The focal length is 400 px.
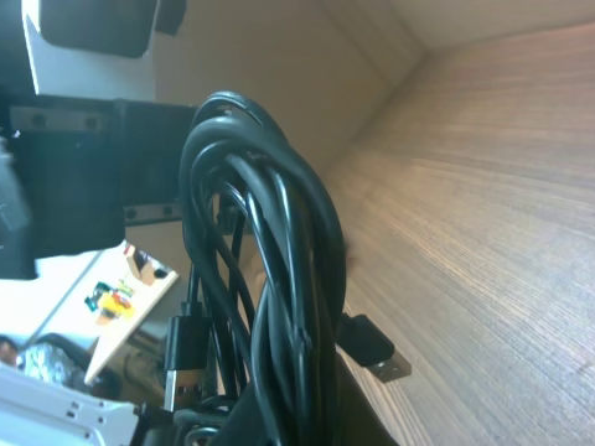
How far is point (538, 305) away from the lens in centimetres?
34.6

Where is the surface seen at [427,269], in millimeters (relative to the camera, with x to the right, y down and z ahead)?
(158, 56, 485)

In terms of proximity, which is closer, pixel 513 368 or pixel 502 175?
pixel 513 368

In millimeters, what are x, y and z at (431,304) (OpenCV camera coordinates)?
(151, 91, 445)

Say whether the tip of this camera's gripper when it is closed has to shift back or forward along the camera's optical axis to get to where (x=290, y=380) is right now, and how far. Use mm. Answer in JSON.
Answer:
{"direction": "back", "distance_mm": 26}

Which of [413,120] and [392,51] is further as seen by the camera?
[392,51]

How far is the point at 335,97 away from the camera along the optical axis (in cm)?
91.1

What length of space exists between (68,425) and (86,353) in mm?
2476

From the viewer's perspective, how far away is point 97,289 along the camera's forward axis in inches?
94.97

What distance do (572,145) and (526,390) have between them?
0.888 ft

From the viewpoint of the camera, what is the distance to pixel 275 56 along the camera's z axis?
2.809 feet

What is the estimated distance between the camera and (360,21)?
873 mm

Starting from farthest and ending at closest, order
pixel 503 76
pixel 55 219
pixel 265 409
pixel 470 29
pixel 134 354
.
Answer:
pixel 134 354 > pixel 470 29 > pixel 503 76 > pixel 55 219 > pixel 265 409

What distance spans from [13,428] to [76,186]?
0.34 metres

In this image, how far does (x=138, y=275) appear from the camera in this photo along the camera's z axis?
220.3 cm

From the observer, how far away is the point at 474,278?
0.42 meters

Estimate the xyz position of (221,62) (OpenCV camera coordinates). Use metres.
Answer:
(-0.158, -0.334, 0.837)

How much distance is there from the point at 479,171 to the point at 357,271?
0.716 feet

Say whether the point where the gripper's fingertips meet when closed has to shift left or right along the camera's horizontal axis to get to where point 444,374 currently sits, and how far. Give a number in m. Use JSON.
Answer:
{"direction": "right", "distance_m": 0.138}

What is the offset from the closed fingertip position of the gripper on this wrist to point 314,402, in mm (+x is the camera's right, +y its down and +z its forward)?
(1, -5, -28)

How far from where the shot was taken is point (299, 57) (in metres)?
0.87

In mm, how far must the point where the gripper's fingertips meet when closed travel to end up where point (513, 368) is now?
309

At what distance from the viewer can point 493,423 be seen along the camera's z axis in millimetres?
316

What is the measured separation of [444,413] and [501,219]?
216 millimetres

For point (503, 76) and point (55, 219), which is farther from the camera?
point (503, 76)

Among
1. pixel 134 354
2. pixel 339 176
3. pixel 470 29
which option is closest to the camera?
pixel 470 29

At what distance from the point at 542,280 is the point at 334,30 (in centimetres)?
70.7
